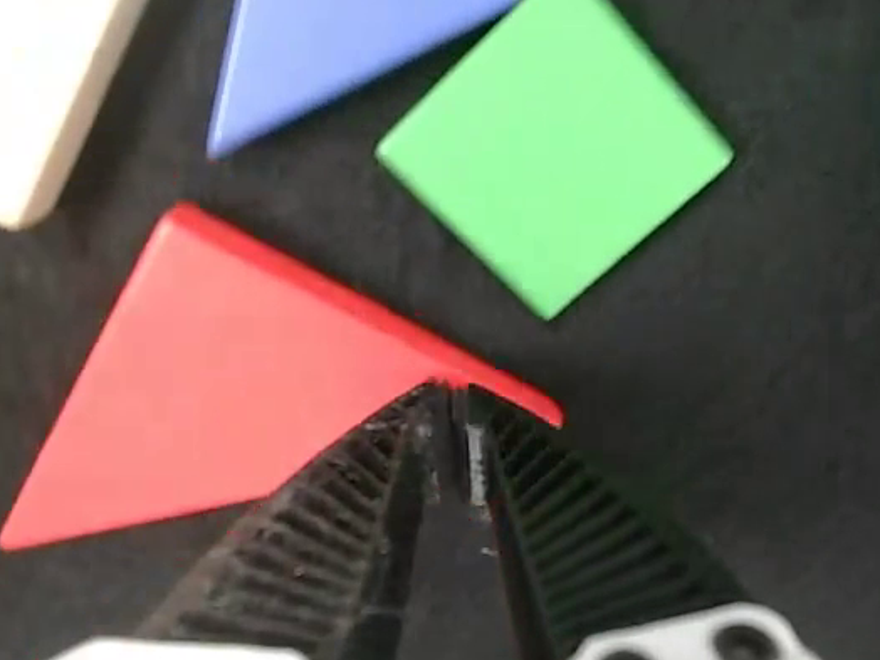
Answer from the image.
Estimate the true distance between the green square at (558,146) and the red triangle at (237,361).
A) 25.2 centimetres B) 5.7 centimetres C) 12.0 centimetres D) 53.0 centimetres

B

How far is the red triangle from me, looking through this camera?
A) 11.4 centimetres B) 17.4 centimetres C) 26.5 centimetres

A

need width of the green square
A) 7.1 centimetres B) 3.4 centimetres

B

